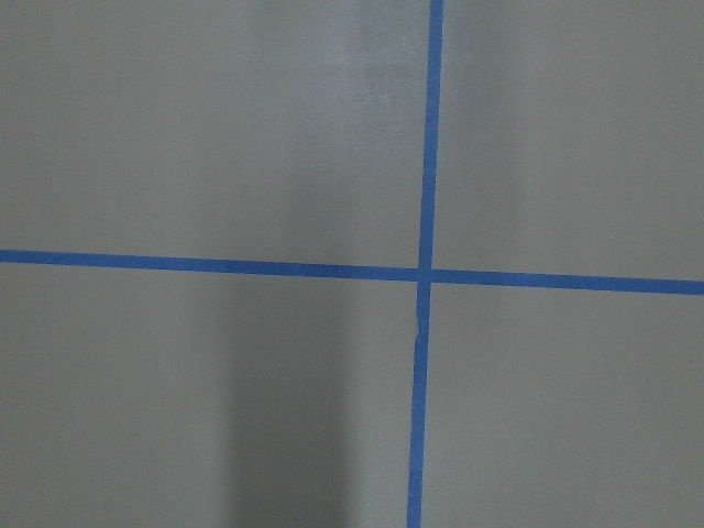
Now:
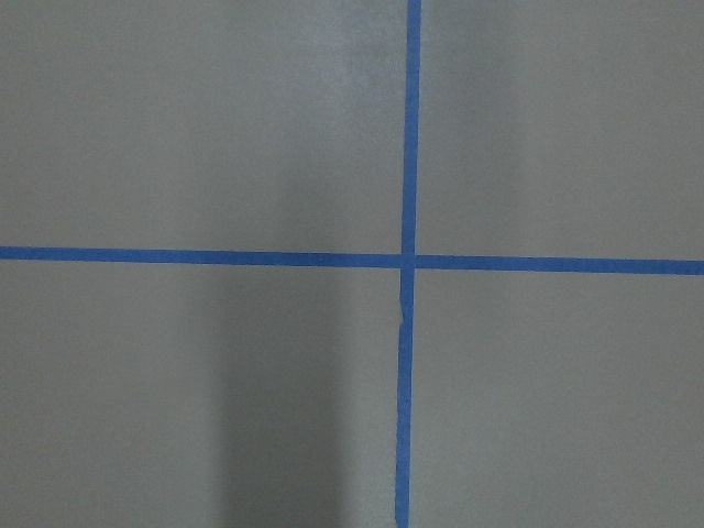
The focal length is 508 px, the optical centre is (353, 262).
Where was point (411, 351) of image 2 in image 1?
[426, 363]
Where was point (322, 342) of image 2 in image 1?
[340, 352]
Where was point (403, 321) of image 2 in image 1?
[418, 333]
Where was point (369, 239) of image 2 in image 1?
[387, 252]
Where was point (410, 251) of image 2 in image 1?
[427, 265]
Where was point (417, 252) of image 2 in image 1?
[434, 266]
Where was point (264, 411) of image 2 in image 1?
[281, 418]
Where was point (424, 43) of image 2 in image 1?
[444, 65]
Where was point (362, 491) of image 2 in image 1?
[375, 498]
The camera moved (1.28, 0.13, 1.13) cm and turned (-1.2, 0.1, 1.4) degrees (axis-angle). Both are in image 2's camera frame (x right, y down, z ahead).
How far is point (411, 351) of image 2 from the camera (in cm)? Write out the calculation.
In image 1: (426, 363)
Lens distortion: small
Without the rotation = (426, 363) rotated by (1.2, -0.1, -1.4) degrees = (427, 350)
Shift in x = 427 - 411 = 16 px
Pixels from centre = 427 - 353 = 74 px
Depth = (focal length × move right - pixels from centre × move ahead) / shift = (508 × 1.28 - 74 × 1.13) / 16 = (650.24 - 83.62) / 16 = 566.62 / 16 = 35.4 cm
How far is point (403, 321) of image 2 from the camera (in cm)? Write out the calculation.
In image 1: (418, 333)
Lens distortion: small
Without the rotation = (418, 333) rotated by (1.2, -0.1, -1.4) degrees = (419, 321)
Shift in x = 419 - 403 = 16 px
Pixels from centre = 419 - 353 = 66 px
Depth = (focal length × move right - pixels from centre × move ahead) / shift = (508 × 1.28 - 66 × 1.13) / 16 = (650.24 - 74.58) / 16 = 575.66 / 16 = 36.0 cm
